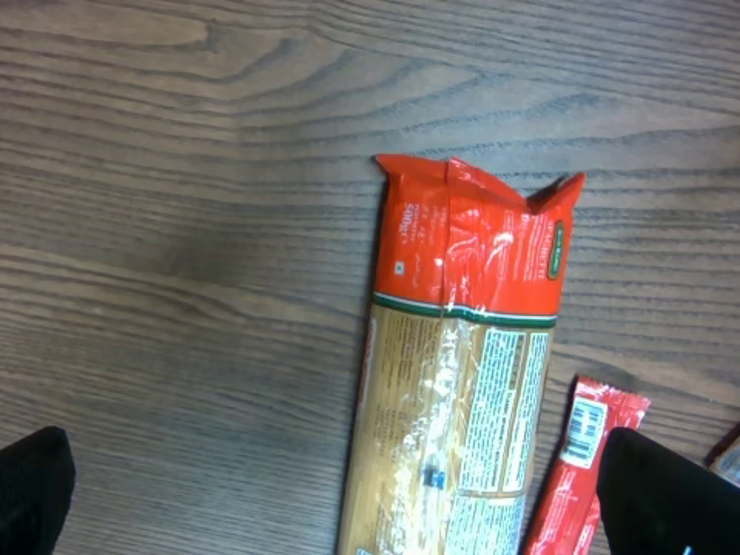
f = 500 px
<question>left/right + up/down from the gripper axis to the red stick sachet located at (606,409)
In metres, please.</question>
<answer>0.136 metres right; 0.092 metres down</answer>
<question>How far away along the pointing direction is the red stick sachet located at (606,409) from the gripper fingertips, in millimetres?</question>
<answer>119 millimetres</answer>
